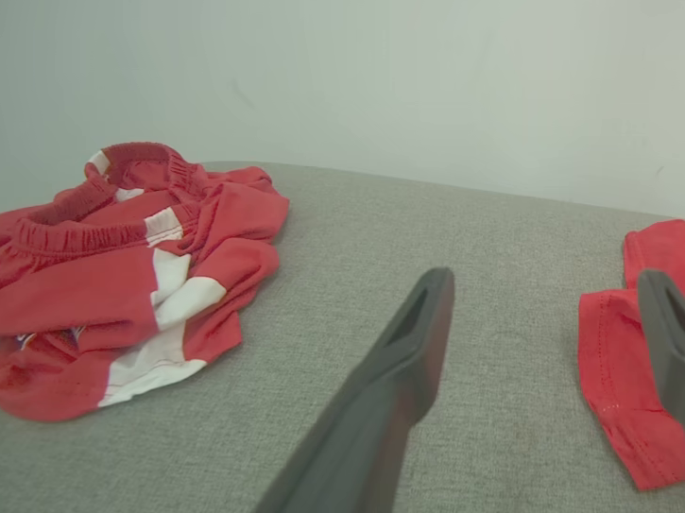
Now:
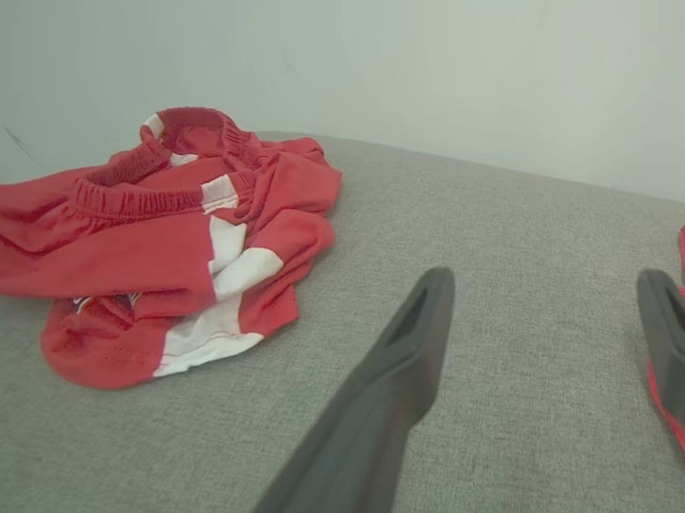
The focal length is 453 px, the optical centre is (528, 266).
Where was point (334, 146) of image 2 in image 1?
[283, 173]
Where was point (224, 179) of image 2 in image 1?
[167, 212]
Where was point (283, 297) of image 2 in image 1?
[227, 323]
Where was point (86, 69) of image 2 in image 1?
[33, 106]
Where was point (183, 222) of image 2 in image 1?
[127, 256]
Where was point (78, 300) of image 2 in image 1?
[23, 337]
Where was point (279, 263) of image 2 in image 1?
[222, 290]
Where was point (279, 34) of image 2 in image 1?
[229, 65]
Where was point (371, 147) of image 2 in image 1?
[323, 173]
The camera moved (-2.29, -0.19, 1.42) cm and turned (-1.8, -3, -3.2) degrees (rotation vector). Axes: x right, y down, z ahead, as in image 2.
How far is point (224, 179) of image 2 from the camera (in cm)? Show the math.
In image 1: (167, 212)
Lens distortion: too large to triangulate
Depth ≈ 27.7 cm
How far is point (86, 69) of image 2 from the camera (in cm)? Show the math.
In image 1: (33, 106)
Lens distortion: too large to triangulate
Depth ≈ 59.7 cm
